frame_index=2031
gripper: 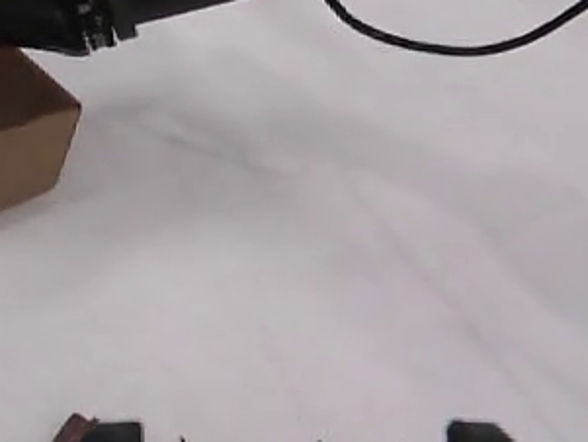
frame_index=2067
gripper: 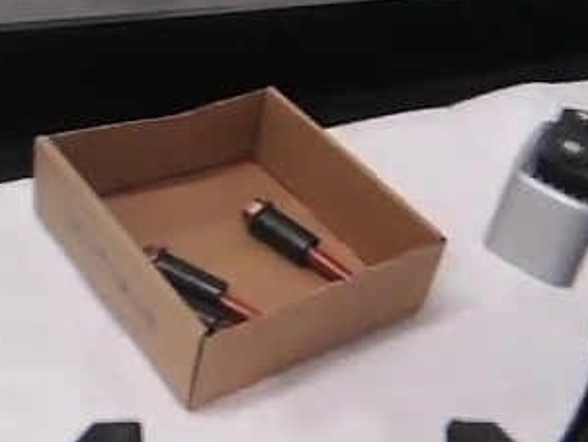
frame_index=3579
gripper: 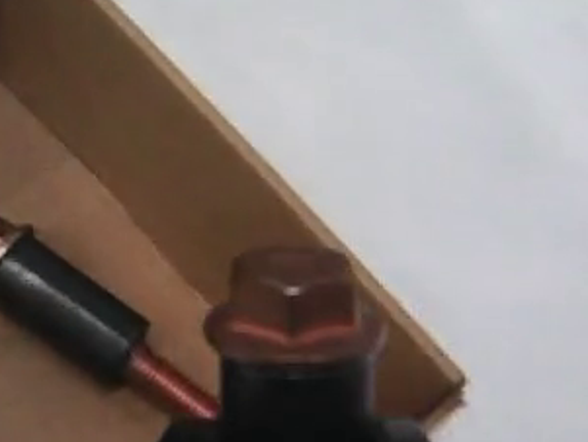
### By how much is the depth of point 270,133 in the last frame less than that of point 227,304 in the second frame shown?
166 mm.

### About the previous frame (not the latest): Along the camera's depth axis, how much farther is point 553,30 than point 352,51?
~118 mm.

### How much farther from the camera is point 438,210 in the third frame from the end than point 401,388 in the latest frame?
322 mm.

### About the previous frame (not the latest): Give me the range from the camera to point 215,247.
~509 mm.

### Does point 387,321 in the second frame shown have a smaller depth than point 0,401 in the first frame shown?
No.

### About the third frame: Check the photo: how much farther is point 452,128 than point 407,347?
~103 mm.

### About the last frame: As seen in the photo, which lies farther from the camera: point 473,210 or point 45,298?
Point 473,210.

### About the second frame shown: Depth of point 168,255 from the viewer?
~474 mm.

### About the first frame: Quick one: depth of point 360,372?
~439 mm.

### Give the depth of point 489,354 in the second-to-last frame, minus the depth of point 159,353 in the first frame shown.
91 mm.

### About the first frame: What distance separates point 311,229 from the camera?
~502 mm.

